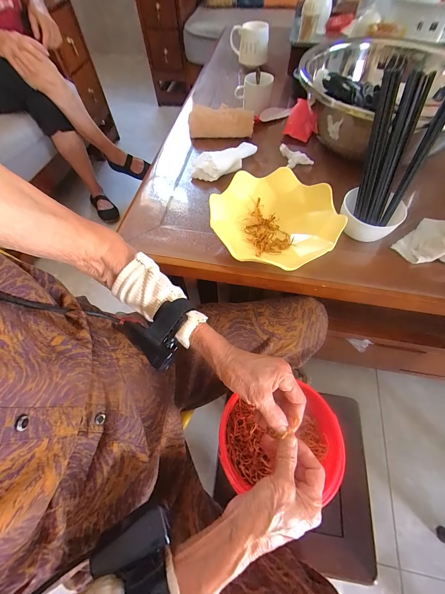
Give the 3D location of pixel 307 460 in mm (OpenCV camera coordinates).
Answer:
(94, 181, 271)

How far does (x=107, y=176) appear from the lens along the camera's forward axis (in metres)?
1.419

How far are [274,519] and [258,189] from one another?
450 millimetres

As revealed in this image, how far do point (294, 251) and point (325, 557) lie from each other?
0.490m

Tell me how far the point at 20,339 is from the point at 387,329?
62.9 cm

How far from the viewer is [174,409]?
1.199ft

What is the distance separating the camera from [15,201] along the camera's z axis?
195 mm

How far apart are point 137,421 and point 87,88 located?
1.542 metres

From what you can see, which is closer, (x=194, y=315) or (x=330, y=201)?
(x=194, y=315)

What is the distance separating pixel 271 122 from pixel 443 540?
109.2 centimetres

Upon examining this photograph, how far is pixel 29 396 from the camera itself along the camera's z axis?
0.194 metres

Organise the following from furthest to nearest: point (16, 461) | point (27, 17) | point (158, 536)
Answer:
point (27, 17)
point (158, 536)
point (16, 461)

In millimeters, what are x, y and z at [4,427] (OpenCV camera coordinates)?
(-159, 95, 178)

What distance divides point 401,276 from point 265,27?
85.5 centimetres

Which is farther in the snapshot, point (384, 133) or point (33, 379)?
point (384, 133)

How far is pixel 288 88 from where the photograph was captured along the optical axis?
0.778m

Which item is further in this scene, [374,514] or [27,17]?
[27,17]

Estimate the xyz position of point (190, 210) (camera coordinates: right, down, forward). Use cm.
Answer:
(-6.2, -16.6, 46.8)

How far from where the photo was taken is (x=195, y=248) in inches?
16.78

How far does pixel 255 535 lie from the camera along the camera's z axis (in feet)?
0.713

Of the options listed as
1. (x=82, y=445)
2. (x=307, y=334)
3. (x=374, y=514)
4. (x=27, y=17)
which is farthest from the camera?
(x=27, y=17)

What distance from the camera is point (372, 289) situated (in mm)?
375

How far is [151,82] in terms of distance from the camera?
5.396ft
